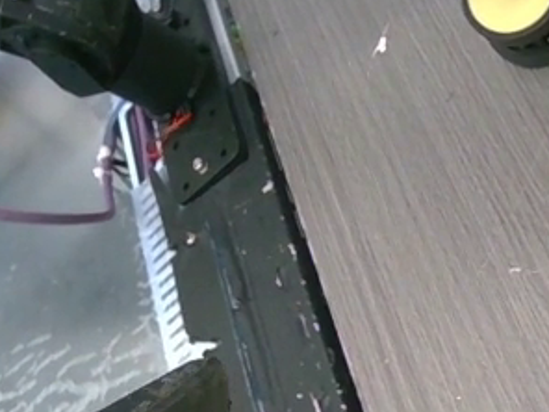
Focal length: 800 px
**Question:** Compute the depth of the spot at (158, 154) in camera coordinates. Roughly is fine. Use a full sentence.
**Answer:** The picture puts the spot at (158, 154) at a depth of 0.65 metres.

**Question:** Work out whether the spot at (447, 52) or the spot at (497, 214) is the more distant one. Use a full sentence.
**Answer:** Between the spot at (447, 52) and the spot at (497, 214), the greater distance from the camera belongs to the spot at (447, 52).

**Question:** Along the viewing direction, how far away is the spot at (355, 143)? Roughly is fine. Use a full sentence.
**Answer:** The spot at (355, 143) has a depth from the camera of 0.51 metres.

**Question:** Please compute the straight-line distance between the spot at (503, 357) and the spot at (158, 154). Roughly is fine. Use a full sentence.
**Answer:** A string stretched from the spot at (503, 357) to the spot at (158, 154) would measure 0.35 metres.

